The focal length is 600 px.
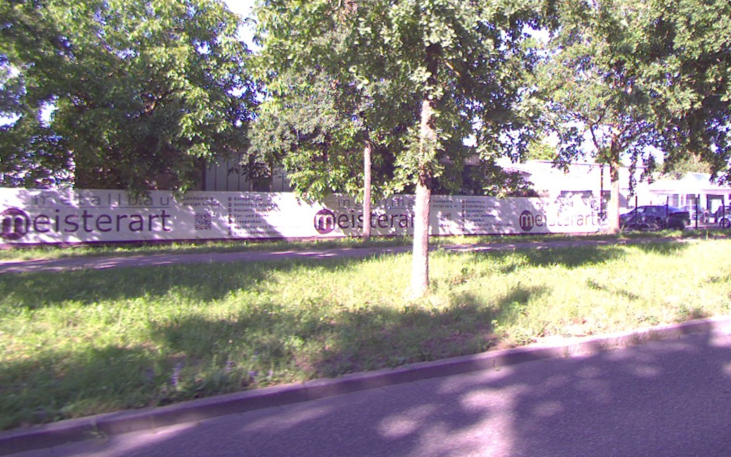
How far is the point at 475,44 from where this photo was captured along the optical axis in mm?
7832

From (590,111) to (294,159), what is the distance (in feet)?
40.6

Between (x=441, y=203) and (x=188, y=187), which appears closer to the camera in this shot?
(x=188, y=187)

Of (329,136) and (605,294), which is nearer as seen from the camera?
(605,294)

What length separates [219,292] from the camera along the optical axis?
28.8 ft

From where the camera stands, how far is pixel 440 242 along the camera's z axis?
15235mm

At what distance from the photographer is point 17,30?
46.7 feet

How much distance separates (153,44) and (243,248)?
7.90m

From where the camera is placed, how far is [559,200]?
92.3 feet

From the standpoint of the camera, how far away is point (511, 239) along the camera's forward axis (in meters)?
18.4

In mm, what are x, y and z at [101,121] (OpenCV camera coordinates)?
(-7572, -2953, 17381)

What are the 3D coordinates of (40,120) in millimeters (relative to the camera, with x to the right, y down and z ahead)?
(-9843, -3152, 18435)

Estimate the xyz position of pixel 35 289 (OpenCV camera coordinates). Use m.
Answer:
(-4.74, 0.84, 8.91)

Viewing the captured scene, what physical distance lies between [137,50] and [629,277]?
1755 centimetres

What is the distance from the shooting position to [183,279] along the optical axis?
9.40 meters

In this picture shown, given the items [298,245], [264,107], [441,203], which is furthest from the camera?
[441,203]

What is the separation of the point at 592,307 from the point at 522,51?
5879 mm

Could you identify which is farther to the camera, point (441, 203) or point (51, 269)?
point (441, 203)

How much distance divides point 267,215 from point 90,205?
5.69 m

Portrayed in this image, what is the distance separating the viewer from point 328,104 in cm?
1955

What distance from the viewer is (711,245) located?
51.3ft

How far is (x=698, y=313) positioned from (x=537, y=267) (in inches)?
164

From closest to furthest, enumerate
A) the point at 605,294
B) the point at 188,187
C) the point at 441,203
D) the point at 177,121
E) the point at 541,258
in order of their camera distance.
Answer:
the point at 605,294 → the point at 541,258 → the point at 177,121 → the point at 188,187 → the point at 441,203
